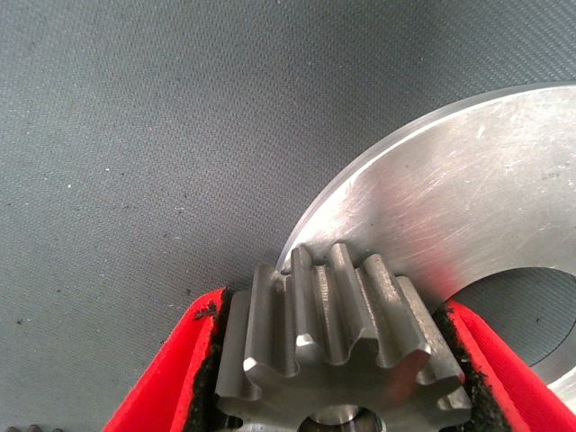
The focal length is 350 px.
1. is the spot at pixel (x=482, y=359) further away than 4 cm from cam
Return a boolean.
true
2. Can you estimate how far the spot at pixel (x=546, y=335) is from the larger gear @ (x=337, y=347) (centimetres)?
7.8 cm
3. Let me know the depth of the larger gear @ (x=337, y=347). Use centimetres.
6.4 cm
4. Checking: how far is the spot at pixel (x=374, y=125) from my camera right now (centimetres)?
8.0 cm
